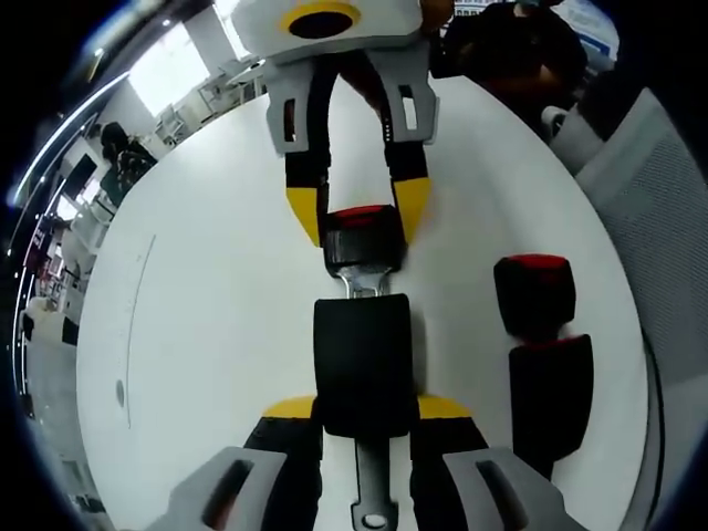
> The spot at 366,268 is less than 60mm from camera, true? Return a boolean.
False
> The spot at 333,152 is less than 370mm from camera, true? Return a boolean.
True
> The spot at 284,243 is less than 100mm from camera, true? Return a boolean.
False
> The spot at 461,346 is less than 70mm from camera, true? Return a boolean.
False
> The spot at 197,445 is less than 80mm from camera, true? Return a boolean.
False
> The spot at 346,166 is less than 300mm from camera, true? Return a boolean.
True
